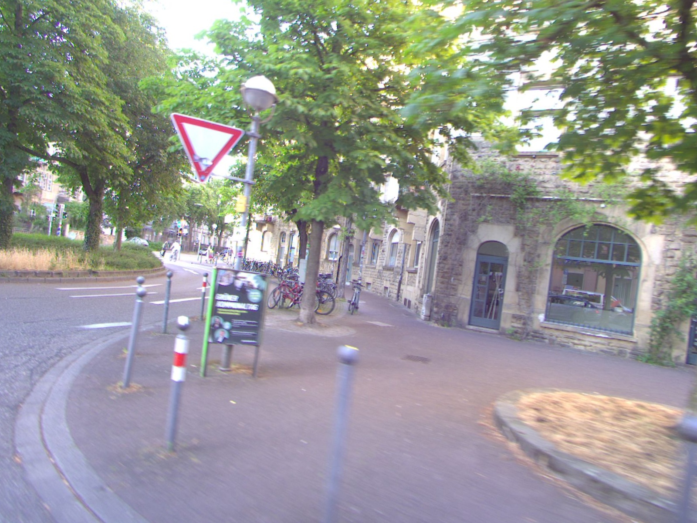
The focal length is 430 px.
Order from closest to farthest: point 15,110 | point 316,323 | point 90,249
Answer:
1. point 316,323
2. point 15,110
3. point 90,249

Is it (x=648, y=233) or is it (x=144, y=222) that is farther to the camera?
(x=144, y=222)

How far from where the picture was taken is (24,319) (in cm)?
722

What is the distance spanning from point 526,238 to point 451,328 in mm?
3402

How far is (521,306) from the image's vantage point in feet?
40.9

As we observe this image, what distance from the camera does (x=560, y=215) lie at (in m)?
11.8

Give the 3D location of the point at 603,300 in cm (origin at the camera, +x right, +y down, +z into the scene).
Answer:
(957, 139, 1575)

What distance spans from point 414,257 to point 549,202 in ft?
26.8

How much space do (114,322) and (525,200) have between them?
35.8 feet

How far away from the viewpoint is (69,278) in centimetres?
1361

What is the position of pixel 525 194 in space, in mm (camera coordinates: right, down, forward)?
(5125, -1852, 12258)

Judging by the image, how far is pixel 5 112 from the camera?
1367cm

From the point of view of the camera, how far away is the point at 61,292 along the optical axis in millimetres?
10830

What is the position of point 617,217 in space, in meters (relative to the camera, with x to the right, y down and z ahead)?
(7.30, -1.14, 11.41)

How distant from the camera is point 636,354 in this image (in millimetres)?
10926

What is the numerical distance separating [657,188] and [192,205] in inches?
3189

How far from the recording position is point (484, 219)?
40.6 feet

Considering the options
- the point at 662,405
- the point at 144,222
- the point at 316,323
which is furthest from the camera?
the point at 144,222

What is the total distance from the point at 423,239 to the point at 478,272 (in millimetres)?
4225

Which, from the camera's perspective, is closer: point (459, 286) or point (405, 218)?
point (459, 286)

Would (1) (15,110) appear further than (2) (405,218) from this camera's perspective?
No

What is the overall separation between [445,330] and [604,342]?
4270 mm

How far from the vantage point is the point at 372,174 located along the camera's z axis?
8587mm
